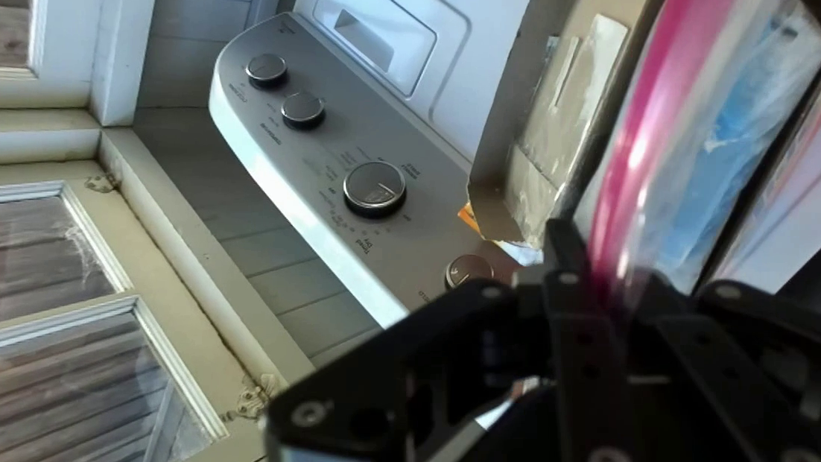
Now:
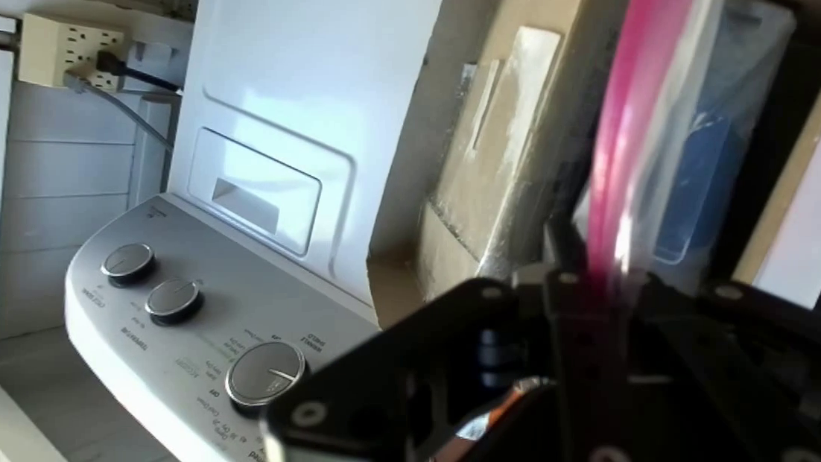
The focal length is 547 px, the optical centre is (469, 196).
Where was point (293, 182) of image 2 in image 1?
[410, 29]
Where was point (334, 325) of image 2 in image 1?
[430, 160]
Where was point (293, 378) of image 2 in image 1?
[396, 195]
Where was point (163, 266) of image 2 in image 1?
[292, 79]
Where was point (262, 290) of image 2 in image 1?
[372, 118]
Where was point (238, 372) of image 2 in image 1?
[352, 179]
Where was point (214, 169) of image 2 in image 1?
[340, 0]
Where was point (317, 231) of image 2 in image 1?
[424, 78]
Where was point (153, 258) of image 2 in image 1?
[286, 71]
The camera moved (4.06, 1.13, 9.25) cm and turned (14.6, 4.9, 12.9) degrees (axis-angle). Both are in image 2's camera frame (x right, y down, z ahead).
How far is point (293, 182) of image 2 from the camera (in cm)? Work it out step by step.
Match in image 1: (410, 29)
Lens distortion: small
With the camera's turn undone = (410, 29) rotated by (-14.6, -4.9, -12.9) degrees = (346, 193)
Disparity in x = 346 − 293 = 53 px
Pixels from centre = 346 − 469 = -123 px
Depth = (focal length × move right − pixels from centre × move ahead) ÷ disparity = (547 × 4.06 − (-123) × 9.25) ÷ 53 = (2220.82 − (-1137.75)) ÷ 53 = 3358.57 ÷ 53 = 63.4 cm
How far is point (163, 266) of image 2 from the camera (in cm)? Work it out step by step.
Match in image 1: (292, 79)
Lens distortion: small
With the camera's turn undone = (292, 79) rotated by (-14.6, -4.9, -12.9) degrees = (235, 266)
Disparity in x = 235 − 163 = 72 px
Pixels from centre = 235 − 469 = -234 px
Depth = (focal length × move right − pixels from centre × move ahead) ÷ disparity = (547 × 4.06 − (-234) × 9.25) ÷ 72 = (2220.82 − (-2164.5)) ÷ 72 = 4385.32 ÷ 72 = 60.9 cm
